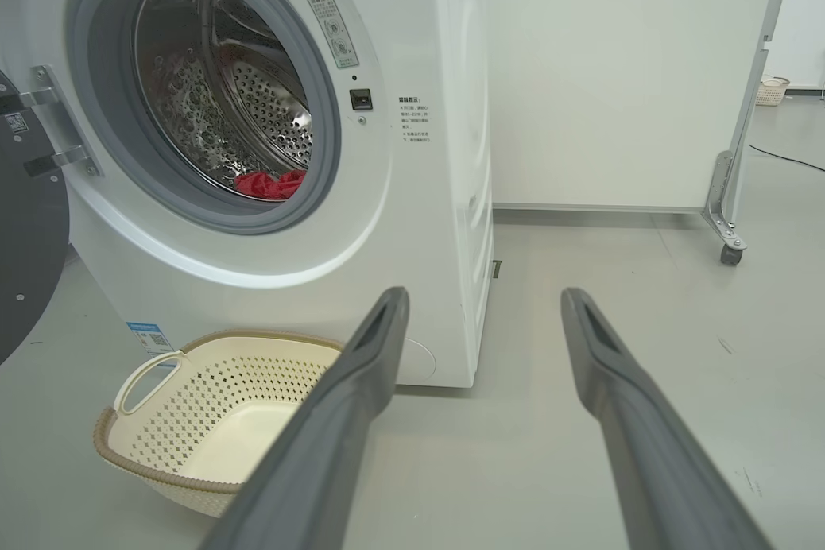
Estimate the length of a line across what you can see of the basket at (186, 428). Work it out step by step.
Physical size ≈ 22.4 cm
Edge pixels: (146, 483), (260, 330)
Size in pixels = √((260 − 146)² + (483 − 330)²) = 191 px
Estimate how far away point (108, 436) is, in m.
0.42
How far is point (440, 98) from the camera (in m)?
0.37
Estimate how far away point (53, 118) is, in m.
0.43
